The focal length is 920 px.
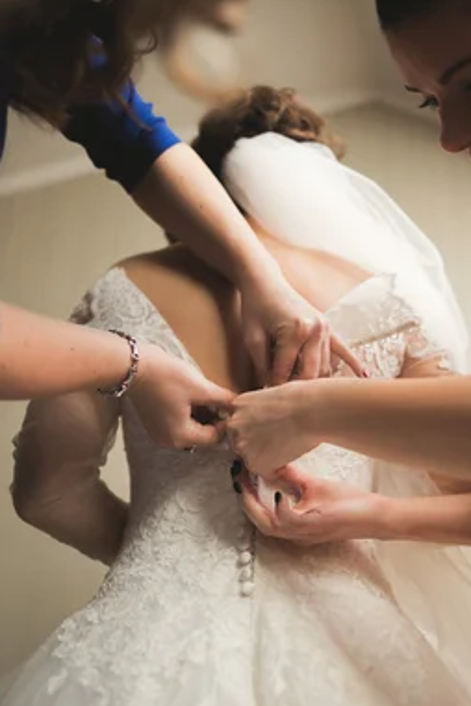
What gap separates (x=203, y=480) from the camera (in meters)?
0.94

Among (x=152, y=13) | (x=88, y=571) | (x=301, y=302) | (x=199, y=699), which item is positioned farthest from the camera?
(x=88, y=571)

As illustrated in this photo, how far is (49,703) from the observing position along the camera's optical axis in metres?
0.80

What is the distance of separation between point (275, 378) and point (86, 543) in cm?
41

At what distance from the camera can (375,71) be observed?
2.02 metres

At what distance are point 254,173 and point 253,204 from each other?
4 cm

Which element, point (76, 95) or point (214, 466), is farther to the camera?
point (214, 466)

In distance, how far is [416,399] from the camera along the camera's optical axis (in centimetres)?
65

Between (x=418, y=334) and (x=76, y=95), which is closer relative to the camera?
(x=76, y=95)

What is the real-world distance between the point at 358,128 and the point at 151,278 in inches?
46.4

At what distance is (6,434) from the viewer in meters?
1.73

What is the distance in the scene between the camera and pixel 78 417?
103 cm

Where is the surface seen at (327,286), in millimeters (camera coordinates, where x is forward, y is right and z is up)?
(1025, 102, 74)

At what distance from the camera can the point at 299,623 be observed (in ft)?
2.69

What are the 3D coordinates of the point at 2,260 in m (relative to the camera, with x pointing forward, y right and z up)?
(1.94, -0.48, 0.19)

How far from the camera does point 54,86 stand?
2.25 feet

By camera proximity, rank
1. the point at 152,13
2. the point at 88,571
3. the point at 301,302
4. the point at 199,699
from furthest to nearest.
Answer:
the point at 88,571, the point at 301,302, the point at 199,699, the point at 152,13

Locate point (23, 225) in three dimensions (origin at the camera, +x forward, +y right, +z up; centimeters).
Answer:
(199, -45, 27)

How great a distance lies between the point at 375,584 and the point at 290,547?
9 cm

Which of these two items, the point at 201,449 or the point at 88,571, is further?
the point at 88,571

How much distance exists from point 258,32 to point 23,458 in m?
1.05

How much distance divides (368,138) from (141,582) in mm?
1414

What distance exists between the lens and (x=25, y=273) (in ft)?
6.32
